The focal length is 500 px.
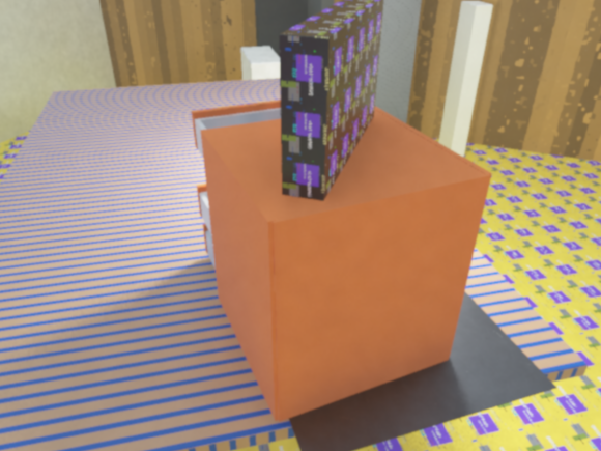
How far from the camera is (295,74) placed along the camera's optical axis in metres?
0.530

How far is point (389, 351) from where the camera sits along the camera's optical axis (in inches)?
30.00

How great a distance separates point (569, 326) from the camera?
83.02 inches

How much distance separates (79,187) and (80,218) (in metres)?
0.179

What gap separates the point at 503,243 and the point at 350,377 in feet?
7.055

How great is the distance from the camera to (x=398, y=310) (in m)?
0.722

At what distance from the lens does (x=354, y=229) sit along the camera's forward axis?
0.610 m

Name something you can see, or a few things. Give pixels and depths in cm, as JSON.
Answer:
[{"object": "box", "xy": [326, 92], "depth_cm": 52.9}]

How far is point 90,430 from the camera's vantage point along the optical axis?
0.724 m

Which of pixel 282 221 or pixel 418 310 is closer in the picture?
pixel 282 221

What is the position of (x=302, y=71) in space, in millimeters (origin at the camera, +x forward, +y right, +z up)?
(526, 2, 162)

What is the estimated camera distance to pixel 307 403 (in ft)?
2.435

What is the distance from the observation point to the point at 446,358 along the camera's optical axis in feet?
2.743

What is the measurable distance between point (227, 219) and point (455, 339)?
0.459 meters

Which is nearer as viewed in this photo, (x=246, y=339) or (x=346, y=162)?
(x=346, y=162)

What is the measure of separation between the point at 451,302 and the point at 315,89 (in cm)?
41.1

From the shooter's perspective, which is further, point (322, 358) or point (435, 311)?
point (435, 311)

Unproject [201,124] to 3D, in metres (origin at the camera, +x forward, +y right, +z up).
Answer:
(0.886, -0.175, 0.178)
